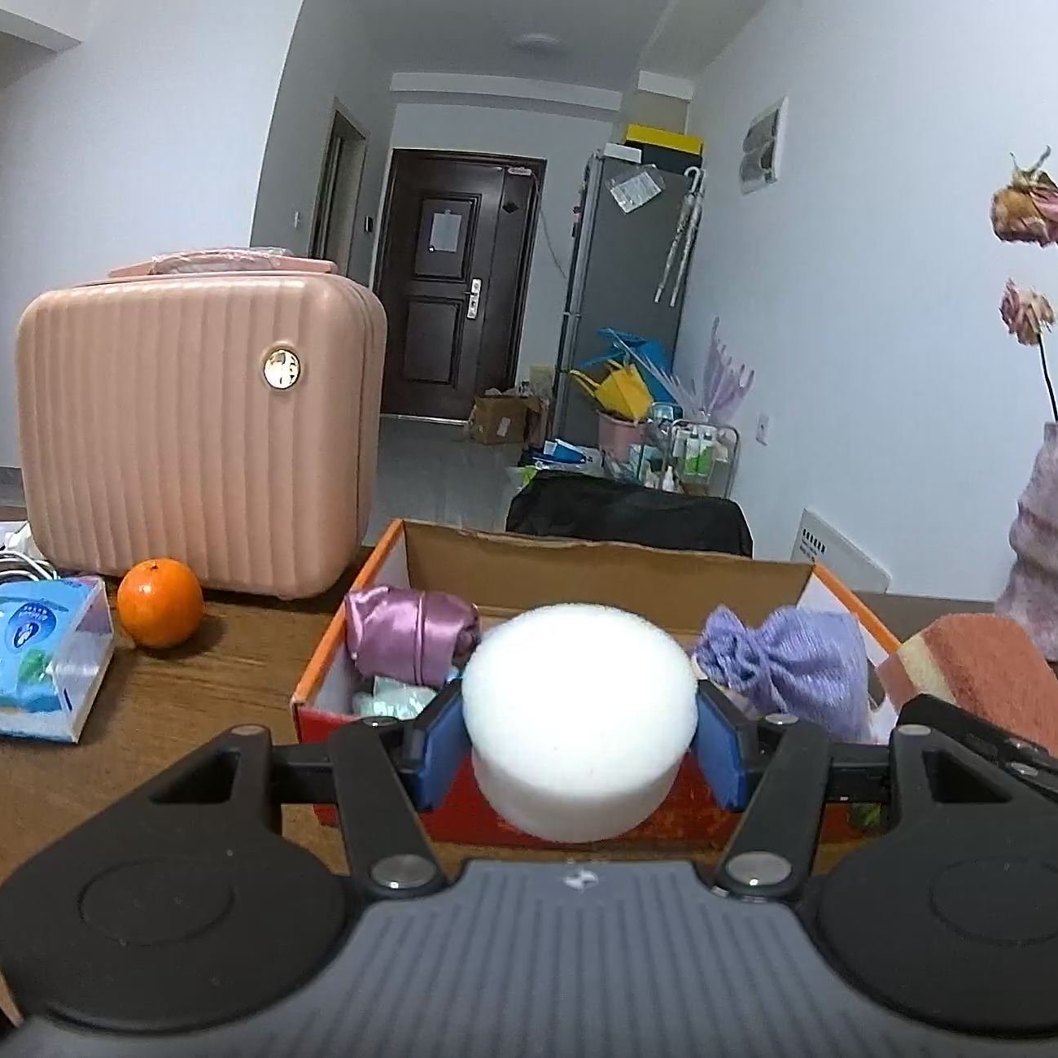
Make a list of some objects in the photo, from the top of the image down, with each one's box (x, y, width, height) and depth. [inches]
gray refrigerator: [553, 152, 135, 294]; 105.8 in
pink suitcase: [16, 251, 370, 347]; 13.5 in
dried pink rose: [999, 279, 56, 67]; 18.1 in
brown cardboard box: [467, 395, 61, 49]; 161.7 in
brown cardboard box: [522, 395, 27, 54]; 163.4 in
brown cardboard box: [291, 521, 608, 329]; 17.4 in
orange fruit: [116, 558, 87, 91]; 12.5 in

